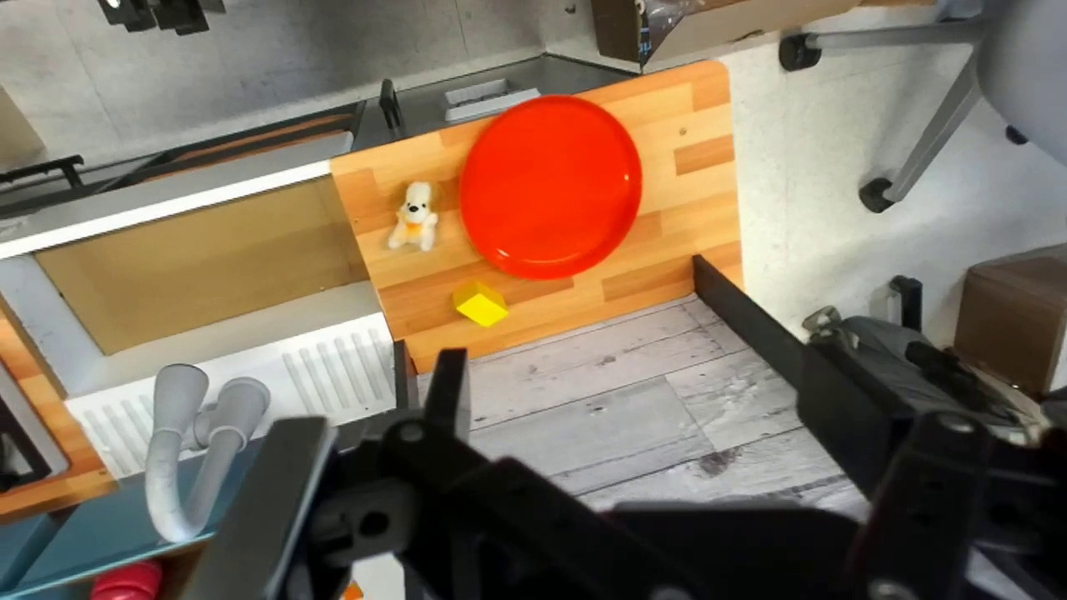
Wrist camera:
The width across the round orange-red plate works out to 17 centimeters.
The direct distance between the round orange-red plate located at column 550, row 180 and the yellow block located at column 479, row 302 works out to 14 centimeters.
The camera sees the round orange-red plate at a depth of 60 centimeters.
